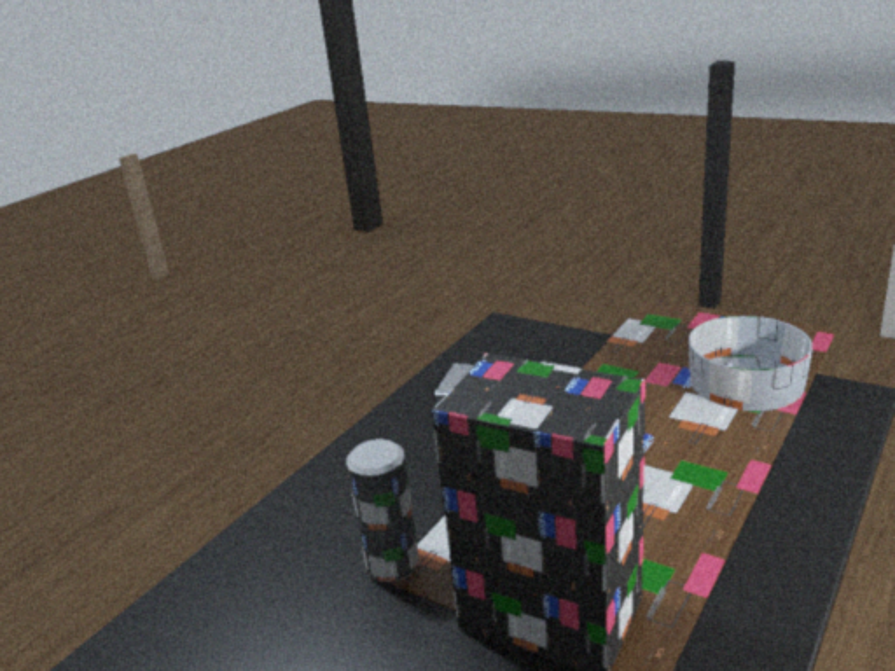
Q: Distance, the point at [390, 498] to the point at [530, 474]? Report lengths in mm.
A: 183 mm
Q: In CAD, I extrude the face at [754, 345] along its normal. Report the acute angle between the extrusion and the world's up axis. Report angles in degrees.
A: 85°
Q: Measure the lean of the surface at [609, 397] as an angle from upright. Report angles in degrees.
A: 90°
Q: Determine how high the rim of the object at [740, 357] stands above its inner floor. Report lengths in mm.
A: 56 mm
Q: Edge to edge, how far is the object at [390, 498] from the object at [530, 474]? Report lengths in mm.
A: 70 mm
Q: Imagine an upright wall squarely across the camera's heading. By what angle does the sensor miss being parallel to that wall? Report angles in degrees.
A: 27°
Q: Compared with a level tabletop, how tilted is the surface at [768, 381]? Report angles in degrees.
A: 87°
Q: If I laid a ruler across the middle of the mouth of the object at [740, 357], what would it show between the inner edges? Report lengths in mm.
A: 139 mm
